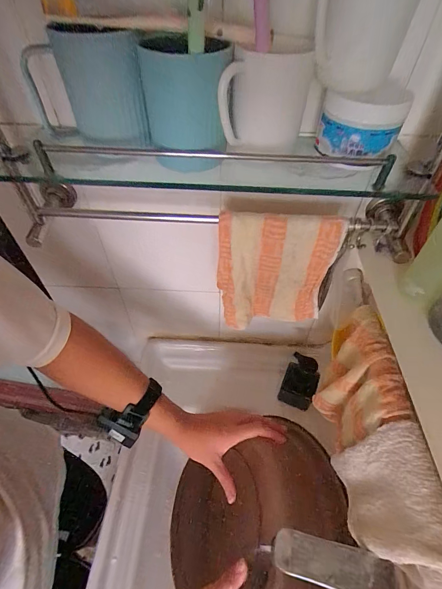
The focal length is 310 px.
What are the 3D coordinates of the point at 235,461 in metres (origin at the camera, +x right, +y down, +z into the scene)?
(0.023, 0.260, 0.477)

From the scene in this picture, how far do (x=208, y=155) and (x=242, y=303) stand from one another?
0.785 feet

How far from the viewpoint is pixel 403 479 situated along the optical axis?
298 millimetres

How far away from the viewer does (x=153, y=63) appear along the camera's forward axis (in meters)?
0.25

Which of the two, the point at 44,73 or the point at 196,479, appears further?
the point at 196,479

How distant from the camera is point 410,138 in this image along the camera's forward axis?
364 mm

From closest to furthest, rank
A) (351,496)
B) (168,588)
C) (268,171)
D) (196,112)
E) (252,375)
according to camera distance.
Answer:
(196,112), (268,171), (351,496), (168,588), (252,375)

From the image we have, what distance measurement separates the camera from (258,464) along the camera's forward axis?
0.47 metres

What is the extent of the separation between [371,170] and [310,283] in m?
0.17

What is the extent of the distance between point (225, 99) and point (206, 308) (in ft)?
1.37

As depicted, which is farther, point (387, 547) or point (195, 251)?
point (195, 251)

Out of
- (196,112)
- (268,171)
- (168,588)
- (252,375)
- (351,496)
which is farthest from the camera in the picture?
(252,375)

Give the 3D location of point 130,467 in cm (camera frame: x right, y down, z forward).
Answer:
(-15.8, 30.3, 53.5)

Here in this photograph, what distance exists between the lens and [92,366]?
41.4 centimetres

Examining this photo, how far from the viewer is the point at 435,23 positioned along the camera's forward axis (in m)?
0.29

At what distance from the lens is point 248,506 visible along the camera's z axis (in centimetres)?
46.0

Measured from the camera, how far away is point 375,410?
0.35 metres

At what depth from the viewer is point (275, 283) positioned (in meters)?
0.46

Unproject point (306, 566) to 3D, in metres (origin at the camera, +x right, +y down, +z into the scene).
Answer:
(0.089, 0.285, 0.320)

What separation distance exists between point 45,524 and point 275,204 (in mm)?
588

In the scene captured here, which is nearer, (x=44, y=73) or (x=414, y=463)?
(x=414, y=463)

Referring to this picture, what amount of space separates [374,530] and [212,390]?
43.0 centimetres

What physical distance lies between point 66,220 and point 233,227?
28.4 centimetres
